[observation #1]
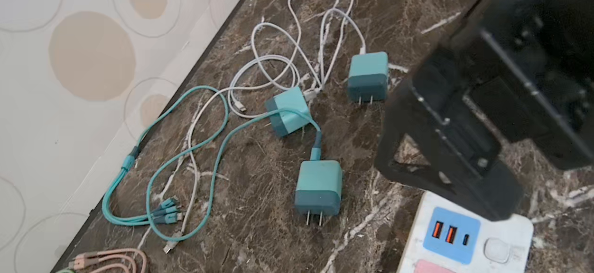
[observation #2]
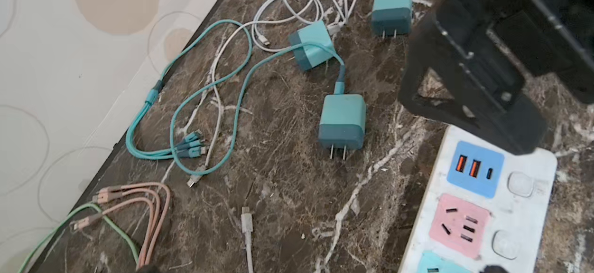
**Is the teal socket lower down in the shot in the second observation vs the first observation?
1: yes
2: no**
2

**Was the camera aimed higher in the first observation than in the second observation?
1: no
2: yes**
2

